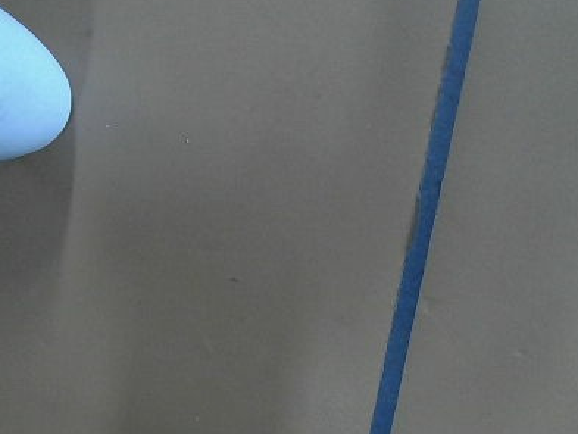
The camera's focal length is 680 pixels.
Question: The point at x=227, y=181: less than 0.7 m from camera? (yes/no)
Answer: Yes

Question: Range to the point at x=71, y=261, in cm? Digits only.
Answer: 35.1

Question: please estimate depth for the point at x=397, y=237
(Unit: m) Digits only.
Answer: 0.332

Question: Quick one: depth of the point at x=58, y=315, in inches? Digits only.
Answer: 13.9

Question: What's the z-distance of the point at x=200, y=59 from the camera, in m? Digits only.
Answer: 0.341

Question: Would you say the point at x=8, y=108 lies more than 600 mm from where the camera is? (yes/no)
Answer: No

